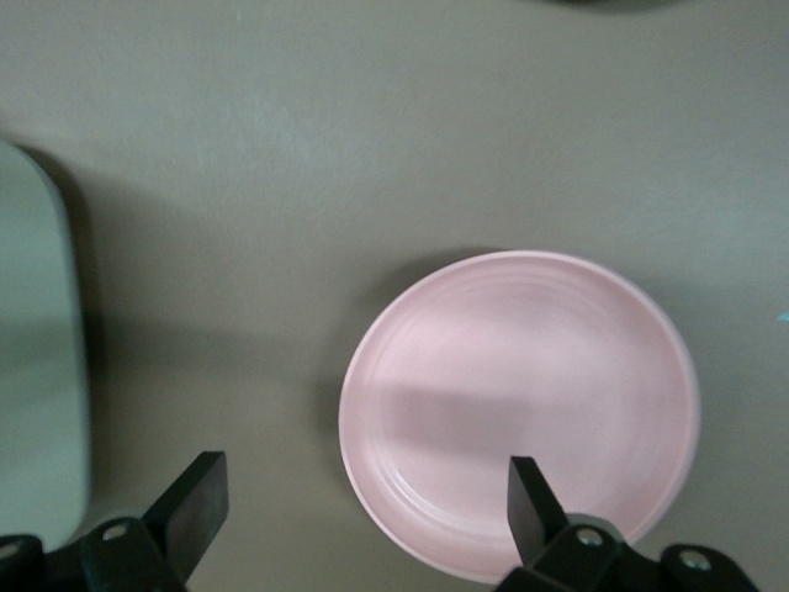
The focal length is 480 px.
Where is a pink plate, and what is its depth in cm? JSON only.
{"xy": [535, 354], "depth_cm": 28.5}
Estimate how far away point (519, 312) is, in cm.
28.0
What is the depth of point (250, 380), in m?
0.293
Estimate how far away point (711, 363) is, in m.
0.284
